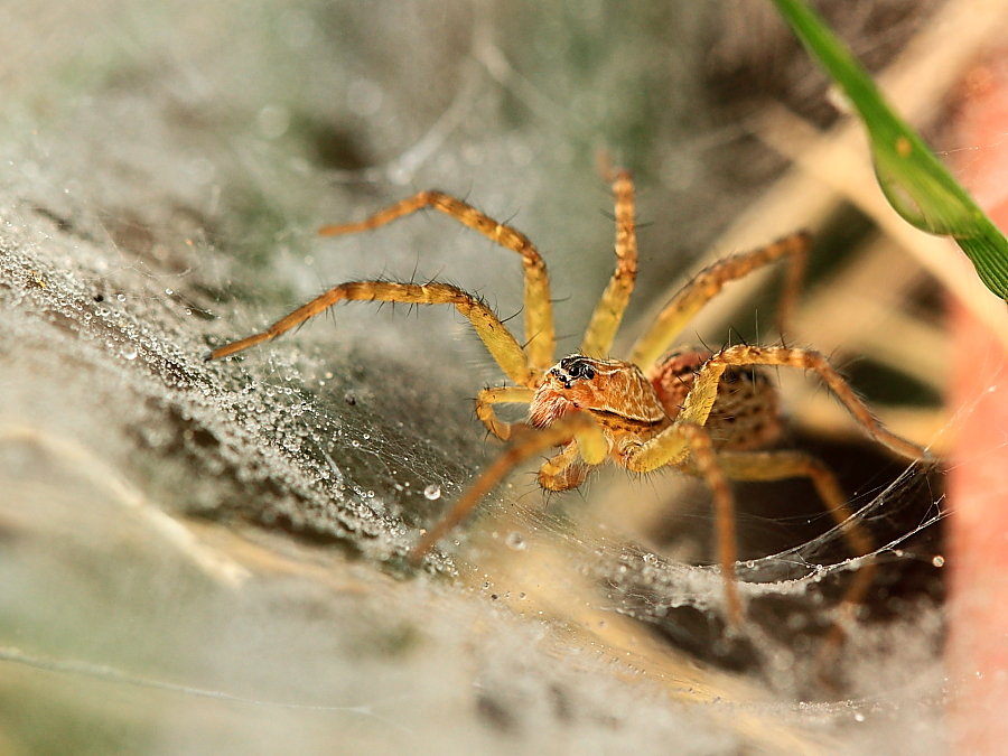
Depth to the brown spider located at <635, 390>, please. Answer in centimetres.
4.5
